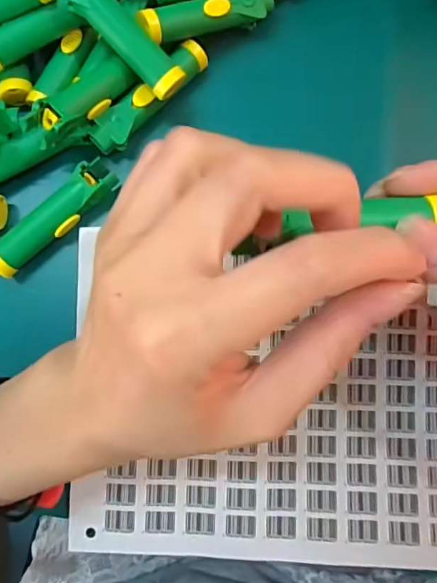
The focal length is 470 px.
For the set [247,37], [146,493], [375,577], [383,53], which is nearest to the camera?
[146,493]

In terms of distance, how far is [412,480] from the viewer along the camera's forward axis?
0.25 m

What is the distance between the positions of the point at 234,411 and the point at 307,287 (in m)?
0.05

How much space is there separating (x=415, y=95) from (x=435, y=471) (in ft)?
0.76

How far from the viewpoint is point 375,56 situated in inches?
11.91

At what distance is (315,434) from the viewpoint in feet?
0.82

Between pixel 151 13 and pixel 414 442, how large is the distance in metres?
0.26

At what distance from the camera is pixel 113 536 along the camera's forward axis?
0.819 feet

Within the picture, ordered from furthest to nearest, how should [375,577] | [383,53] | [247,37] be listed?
[375,577], [383,53], [247,37]

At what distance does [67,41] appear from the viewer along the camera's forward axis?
0.824 feet

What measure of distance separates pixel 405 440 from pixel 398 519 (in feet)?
0.12

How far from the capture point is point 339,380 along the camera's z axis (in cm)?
25.1

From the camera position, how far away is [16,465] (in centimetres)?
18.7

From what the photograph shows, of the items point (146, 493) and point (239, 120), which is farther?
point (239, 120)

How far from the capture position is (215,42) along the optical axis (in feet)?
0.88

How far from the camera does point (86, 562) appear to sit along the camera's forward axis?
38.4 cm

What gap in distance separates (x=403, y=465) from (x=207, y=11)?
261mm

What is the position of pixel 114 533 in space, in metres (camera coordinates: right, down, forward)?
(-0.053, 0.118, 0.249)

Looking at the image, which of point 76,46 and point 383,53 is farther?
point 383,53

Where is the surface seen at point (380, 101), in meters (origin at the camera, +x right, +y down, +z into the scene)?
(0.111, -0.132, 0.314)

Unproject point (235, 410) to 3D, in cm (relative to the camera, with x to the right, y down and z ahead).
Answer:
(0.5, 3.6, 15.5)

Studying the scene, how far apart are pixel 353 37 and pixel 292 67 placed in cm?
4.7

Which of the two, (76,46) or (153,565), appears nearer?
(76,46)
